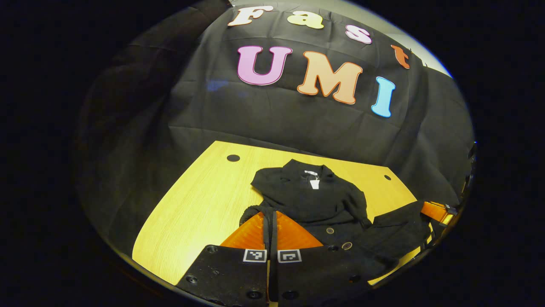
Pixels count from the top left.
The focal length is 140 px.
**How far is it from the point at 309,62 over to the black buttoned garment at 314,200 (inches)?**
27.6 inches.

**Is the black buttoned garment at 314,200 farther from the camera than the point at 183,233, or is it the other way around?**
The black buttoned garment at 314,200.

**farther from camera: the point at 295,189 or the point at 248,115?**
The point at 248,115.

